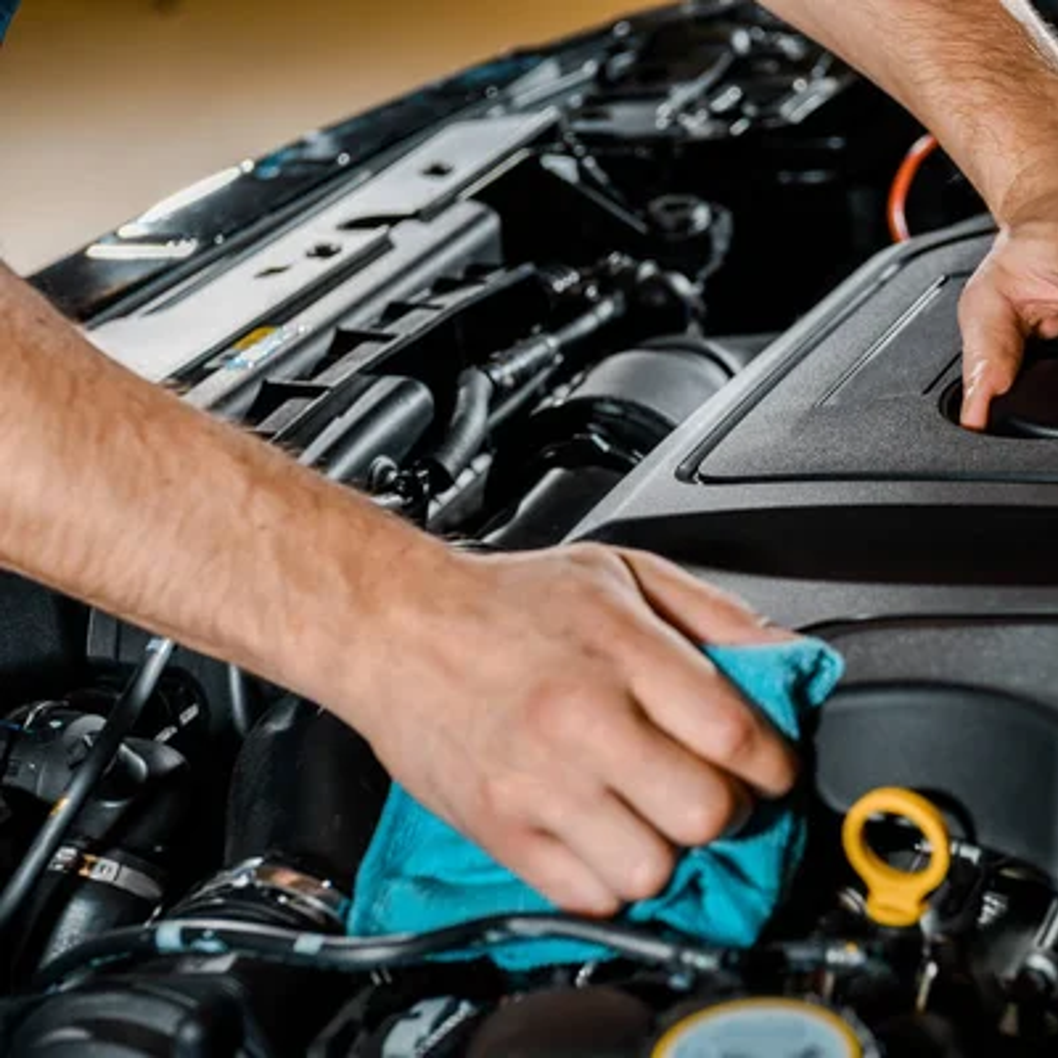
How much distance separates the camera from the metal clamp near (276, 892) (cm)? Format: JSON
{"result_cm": 89.3}
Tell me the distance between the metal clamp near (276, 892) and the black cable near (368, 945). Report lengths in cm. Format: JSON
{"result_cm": 5.4}
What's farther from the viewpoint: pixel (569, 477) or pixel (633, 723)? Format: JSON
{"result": "pixel (569, 477)"}
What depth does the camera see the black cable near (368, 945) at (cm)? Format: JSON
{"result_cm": 85.2}
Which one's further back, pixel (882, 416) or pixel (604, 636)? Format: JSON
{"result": "pixel (882, 416)"}
